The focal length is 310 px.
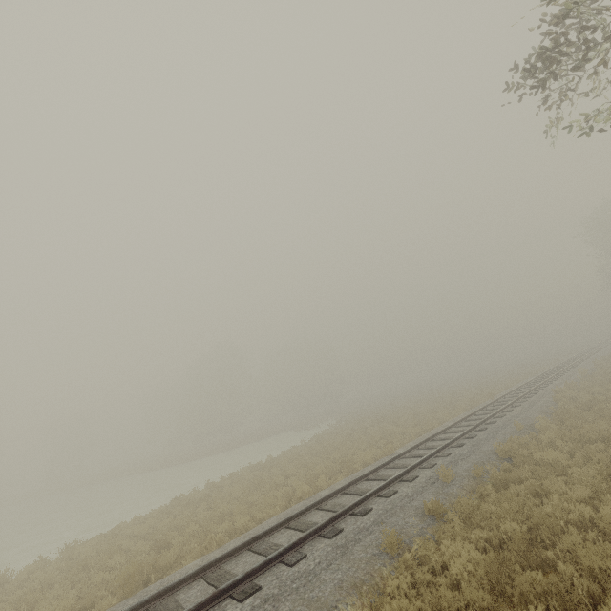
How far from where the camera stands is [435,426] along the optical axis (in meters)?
18.5

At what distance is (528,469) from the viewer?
9477mm

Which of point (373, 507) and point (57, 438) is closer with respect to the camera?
point (373, 507)

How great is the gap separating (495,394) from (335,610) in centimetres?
2473

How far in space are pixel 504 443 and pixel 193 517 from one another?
13.6 m

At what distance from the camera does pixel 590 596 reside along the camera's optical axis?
15.4ft

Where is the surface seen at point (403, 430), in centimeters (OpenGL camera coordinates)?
(644, -820, -2011)

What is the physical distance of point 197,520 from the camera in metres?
12.9

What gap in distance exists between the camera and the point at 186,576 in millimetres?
7098

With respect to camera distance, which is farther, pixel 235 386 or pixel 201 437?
pixel 235 386

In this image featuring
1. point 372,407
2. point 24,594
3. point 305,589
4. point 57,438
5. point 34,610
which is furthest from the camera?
point 57,438

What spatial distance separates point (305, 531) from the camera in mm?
8195

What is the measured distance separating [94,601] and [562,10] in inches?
660

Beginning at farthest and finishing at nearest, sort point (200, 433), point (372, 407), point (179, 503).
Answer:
point (200, 433), point (372, 407), point (179, 503)

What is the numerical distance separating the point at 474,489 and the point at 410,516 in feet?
7.86

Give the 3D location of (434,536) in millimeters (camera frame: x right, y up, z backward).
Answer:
(3035, -5410, -7168)

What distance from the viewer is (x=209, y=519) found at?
12523mm

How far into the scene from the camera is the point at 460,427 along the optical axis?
1578 centimetres

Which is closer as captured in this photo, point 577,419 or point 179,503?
point 577,419
